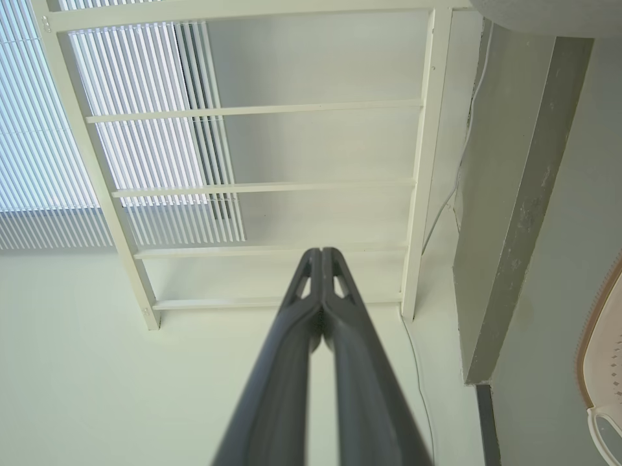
Prompt: From where this photo was taken, how far away is the surface at (37, 356)? Use a full sentence.
Response: From the viewpoint of this photo, the surface at (37, 356) is 42 inches away.

Prompt: How far off is the surface at (299, 127) from whoever took this picture? Use a full sentence.
Response: The camera is separated from the surface at (299, 127) by 40 inches.

Prompt: Give me the range from the camera to the surface at (464, 314). Use a full sentence.
Response: In this image, the depth of the surface at (464, 314) is roughly 39 inches.

Prompt: Quick check: how far is the surface at (176, 227) from the surface at (81, 282)? Reply in plain English.
Response: Straight-line distance, the surface at (176, 227) to the surface at (81, 282): 17 inches.

Prompt: Tell me the distance from the camera to the surface at (176, 227). Use a full sentence.
Response: The surface at (176, 227) is at a depth of 42 inches.

Prompt: What distance separates the surface at (380, 150) from the camera? Use a full sentence.
Response: Looking through the camera, the surface at (380, 150) is about 41 inches away.

Prompt: Camera distance of the surface at (232, 237)? Use a full sentence.
Response: Judging by eye, the surface at (232, 237) is 44 inches from the camera.

Prompt: What's the camera's distance to the surface at (81, 282)? Use a full sentence.
Response: The depth of the surface at (81, 282) is 45 inches.

